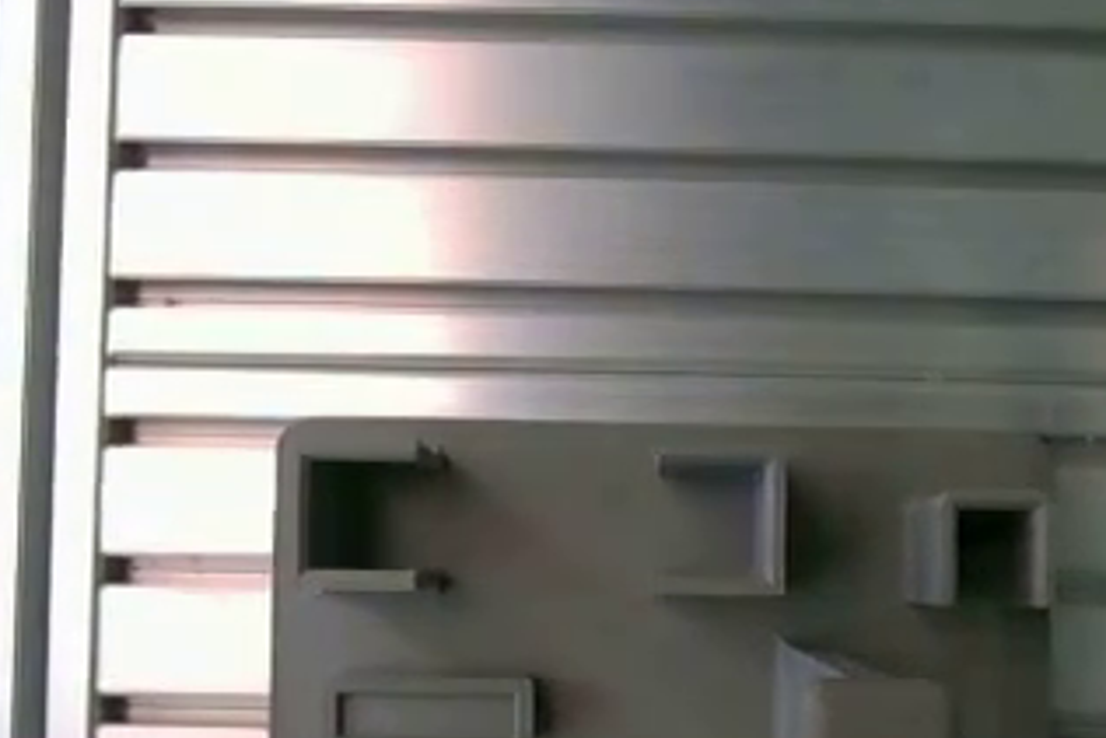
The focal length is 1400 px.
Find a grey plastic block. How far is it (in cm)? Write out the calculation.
Location: (376, 704)
Edges: (334, 710), (533, 710)
Apparent span = 533 - 334 = 199 px
Real span ≈ 5.5 cm
Depth = focal length * real span / apparent span = 1400 * 5.5 / 199 = 38.7 cm
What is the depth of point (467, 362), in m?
0.401
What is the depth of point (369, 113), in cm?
40.2
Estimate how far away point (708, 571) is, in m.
0.391
